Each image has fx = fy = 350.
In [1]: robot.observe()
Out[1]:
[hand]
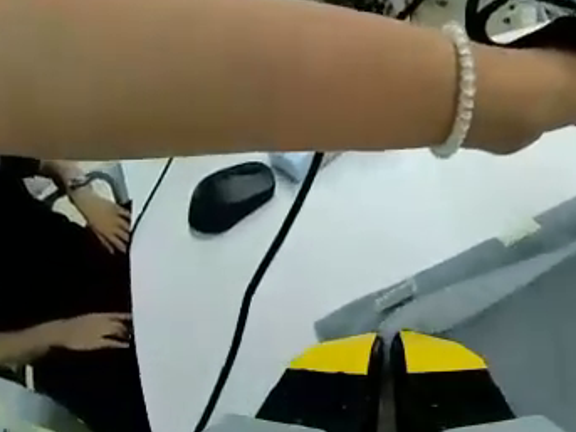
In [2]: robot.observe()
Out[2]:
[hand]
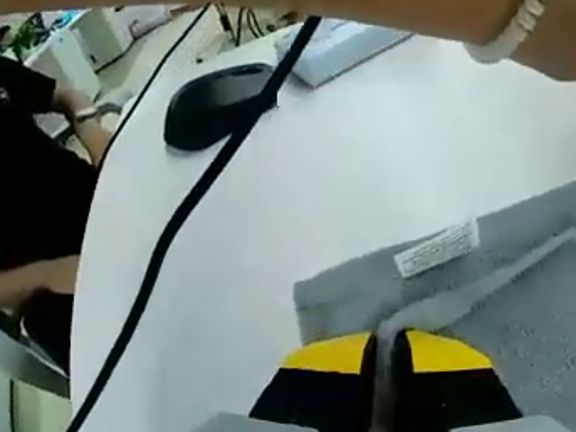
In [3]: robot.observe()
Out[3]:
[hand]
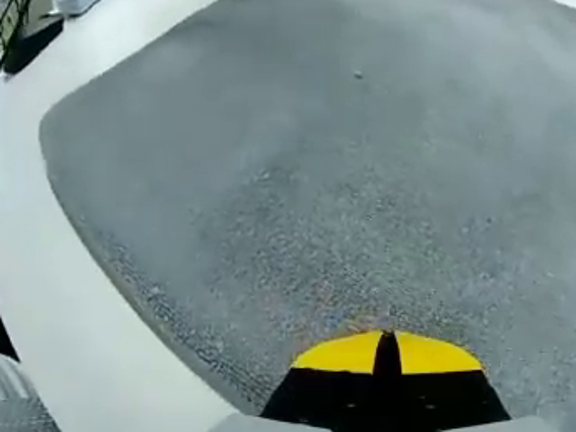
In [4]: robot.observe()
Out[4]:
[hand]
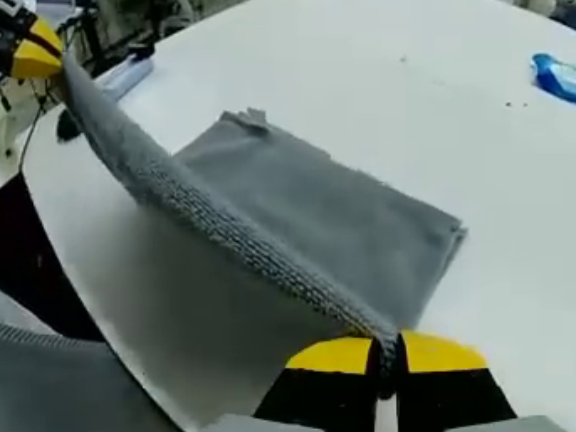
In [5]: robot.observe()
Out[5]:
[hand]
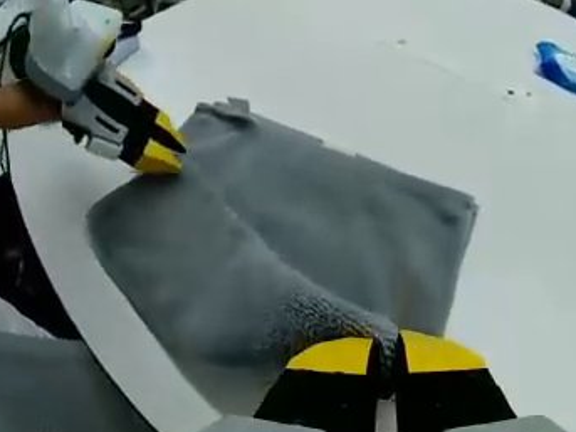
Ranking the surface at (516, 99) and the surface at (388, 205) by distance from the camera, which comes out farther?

The surface at (516, 99) is further.

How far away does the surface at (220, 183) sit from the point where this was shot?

14.3 inches from the camera.

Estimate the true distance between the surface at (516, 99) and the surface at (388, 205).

Best guess: 11.5 inches.

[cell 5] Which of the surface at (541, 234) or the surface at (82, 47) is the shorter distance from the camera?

The surface at (82, 47) is in front.

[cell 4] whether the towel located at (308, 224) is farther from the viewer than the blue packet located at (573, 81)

no

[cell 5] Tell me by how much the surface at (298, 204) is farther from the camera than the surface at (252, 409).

I'd say 3.9 inches.

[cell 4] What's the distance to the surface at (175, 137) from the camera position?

That's 18.7 inches.

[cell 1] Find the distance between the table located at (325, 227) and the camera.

Close to 12.6 inches.

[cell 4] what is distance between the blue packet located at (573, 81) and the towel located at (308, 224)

It comes to 21.7 inches.

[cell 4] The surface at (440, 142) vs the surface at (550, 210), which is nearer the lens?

It looks like the surface at (550, 210) is nearer.

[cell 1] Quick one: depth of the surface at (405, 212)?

It's roughly 11.8 inches from the lens.

